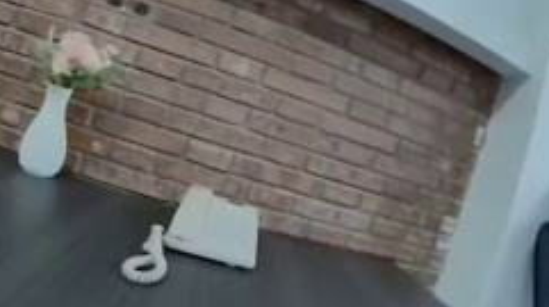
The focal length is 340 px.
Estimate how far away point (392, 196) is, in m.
1.01
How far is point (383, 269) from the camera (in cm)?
89.5
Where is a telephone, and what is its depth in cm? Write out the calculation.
Position in the image: (212, 228)
Opposite edges: (175, 214), (256, 237)
Apparent span = sqrt((256 - 175)^2 + (237 - 214)^2) = 84 px
Real span ≈ 16.7 cm
Distance from the camera = focal length * real span / apparent span = 340 * 16.7 / 84 = 67.6 cm
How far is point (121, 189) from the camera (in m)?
0.80
